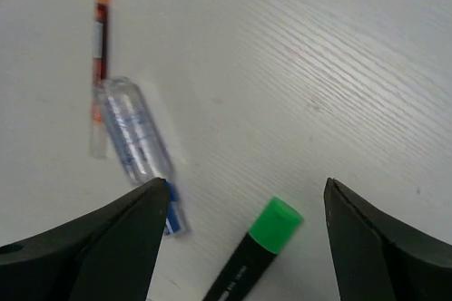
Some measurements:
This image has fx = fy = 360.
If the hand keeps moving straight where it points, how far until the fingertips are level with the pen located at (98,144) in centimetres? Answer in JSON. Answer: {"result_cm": 11.3}
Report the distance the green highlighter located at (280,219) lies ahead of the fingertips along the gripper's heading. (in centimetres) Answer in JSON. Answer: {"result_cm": 3.8}
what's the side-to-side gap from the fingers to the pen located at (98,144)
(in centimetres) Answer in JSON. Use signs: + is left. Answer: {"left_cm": 13.5}
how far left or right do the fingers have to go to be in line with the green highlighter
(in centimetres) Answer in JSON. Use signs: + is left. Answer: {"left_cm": -2.0}
